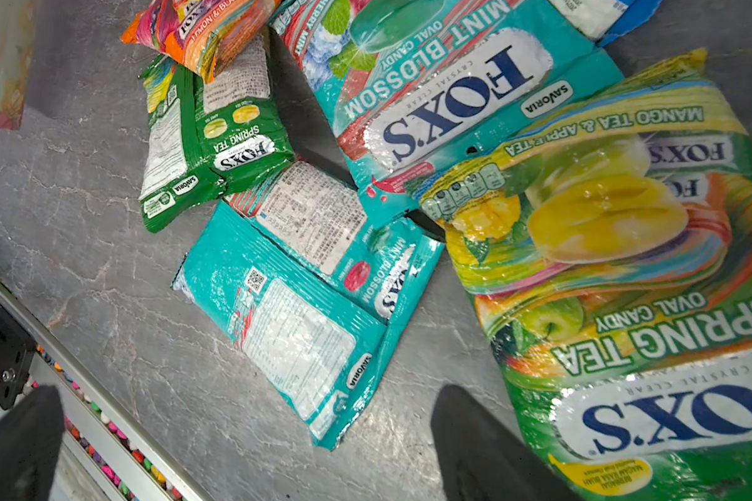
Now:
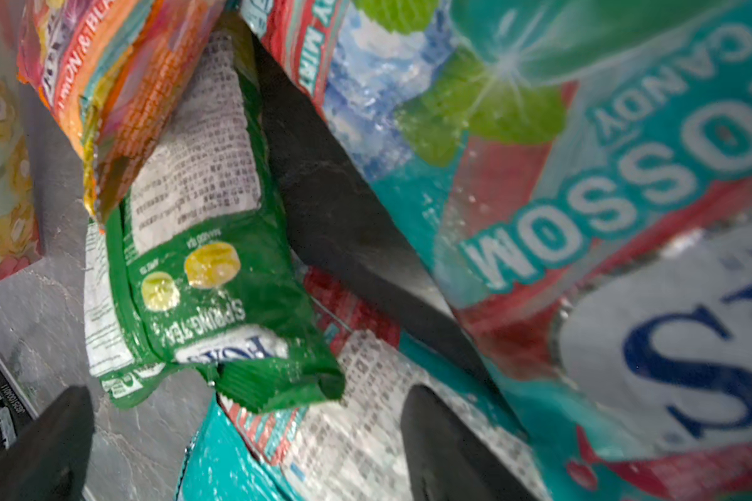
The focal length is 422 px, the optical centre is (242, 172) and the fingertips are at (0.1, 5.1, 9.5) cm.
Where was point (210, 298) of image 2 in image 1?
[242, 126]
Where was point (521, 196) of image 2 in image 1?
[361, 87]
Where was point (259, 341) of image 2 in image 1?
[262, 144]
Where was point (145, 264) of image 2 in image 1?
[209, 117]
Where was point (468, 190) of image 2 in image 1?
[347, 86]
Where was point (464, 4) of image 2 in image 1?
[353, 28]
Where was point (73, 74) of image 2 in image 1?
[207, 24]
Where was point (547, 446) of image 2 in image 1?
[362, 187]
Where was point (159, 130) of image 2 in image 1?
[233, 58]
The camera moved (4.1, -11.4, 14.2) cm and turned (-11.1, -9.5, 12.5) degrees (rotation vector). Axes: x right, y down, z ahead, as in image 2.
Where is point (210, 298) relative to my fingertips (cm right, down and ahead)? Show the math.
In image 1: (242, 126)
Lens distortion: small
With the camera's turn undone = (242, 126) rotated by (11.1, 9.5, -12.5) degrees = (294, 33)
Parallax in y = 33 - 298 = -265 px
Pixels from centre = 33 - 172 = -139 px
Depth = (focal length * move down - pixels from centre * move ahead) / parallax = (422 * (-11.4) - (-139) * 14.2) / (-265) = (-4810.8 - (-1973.8)) / (-265) = -2837 / (-265) = 10.7 cm
Right of the camera ~ -0.8 cm
Down from the camera ~ 3.0 cm
Offset = (right, down, depth) - fingertips = (-0.8, 3.0, 10.7) - (0.1, 5.1, 9.5) = (-0.9, -2.1, 1.2) cm
Would the fingertips close on that exact spot? no
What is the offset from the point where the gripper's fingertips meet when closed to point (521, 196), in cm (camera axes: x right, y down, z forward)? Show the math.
In image 1: (361, 87)
Lens distortion: small, but non-square pixels can throw off triangulation
Depth by eye ~ 7.8 cm
Right of the camera = (x - centre x) * depth / focal length = (521 - 242) * 7.8 / 422 = 5.2 cm
Down from the camera = (y - centre y) * depth / focal length = (196 - 172) * 7.8 / 422 = 0.4 cm
Offset = (right, down, depth) - fingertips = (5.2, 0.4, 7.8) - (0.1, 5.1, 9.5) = (5.1, -4.7, -1.7) cm
Would the fingertips close on that exact spot? no
